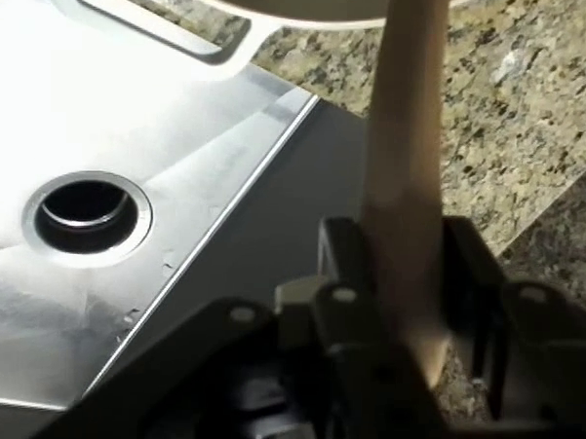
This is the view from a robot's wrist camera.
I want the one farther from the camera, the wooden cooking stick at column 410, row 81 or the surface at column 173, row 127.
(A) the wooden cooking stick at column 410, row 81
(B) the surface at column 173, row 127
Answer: B
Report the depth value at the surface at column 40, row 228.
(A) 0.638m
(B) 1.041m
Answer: A
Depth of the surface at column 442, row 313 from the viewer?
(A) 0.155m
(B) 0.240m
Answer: A
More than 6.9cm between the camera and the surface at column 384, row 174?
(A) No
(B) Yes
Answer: B
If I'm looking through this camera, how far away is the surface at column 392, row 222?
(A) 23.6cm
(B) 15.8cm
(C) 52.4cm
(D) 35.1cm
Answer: B
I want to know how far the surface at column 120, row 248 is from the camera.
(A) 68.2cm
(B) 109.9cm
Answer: A
